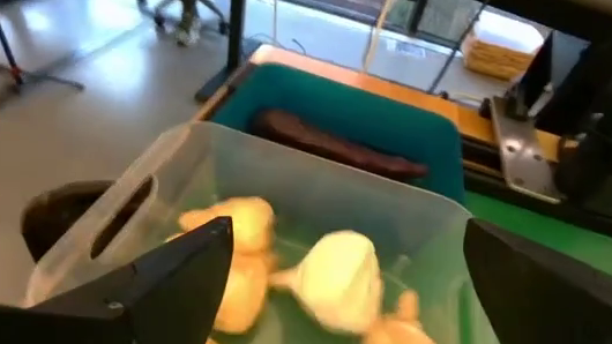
### The spot at (610, 174) or the spot at (58, 53): which one is nearer the camera?
spot at (610, 174)

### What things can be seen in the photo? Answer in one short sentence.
There is a clear bin holding pale and orange food-like items, a teal bin with a long dark object in it, a wicker basket and black gripper fingers.

### Say whether the spot at (96, 301) sits closer to the lens than the blue bin seen at (343, 102) does.
yes

### Checking: how far is the dark eggplant seen at (338, 146) from my camera right now in mm? Roughly is fine. Just the number.
320

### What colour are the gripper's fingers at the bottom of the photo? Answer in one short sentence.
The gripper's fingers are black.

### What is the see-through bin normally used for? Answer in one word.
Storage

